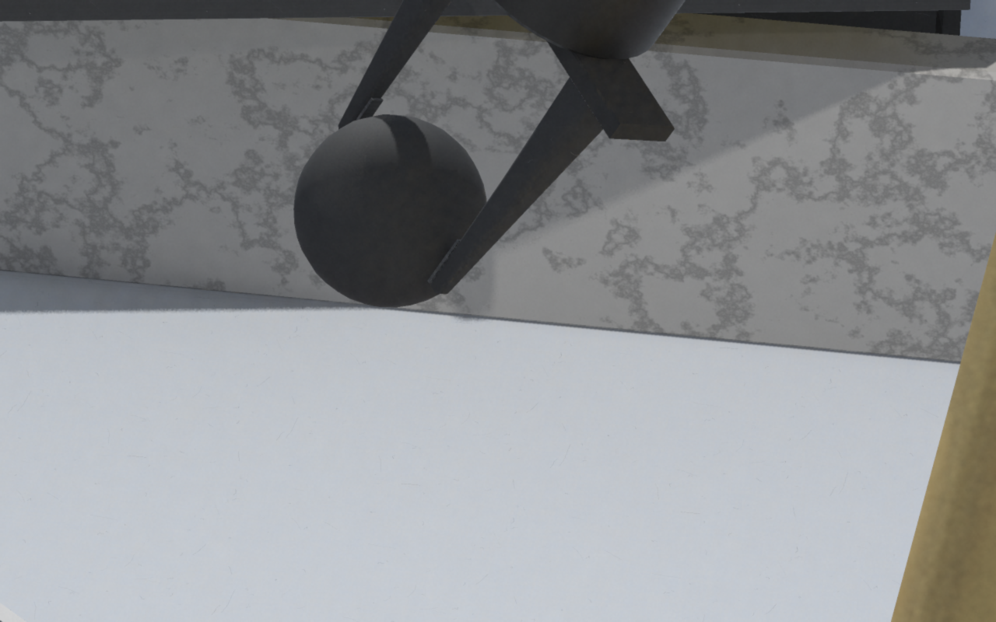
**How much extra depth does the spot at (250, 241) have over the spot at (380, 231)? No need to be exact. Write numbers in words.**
One hundred ninety-three centimetres.

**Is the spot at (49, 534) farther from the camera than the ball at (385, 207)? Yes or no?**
Yes.

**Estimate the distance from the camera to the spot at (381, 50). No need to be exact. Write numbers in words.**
One hundred twenty-five centimetres.

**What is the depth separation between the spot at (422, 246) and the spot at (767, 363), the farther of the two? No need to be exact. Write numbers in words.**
One hundred eighty-eight centimetres.

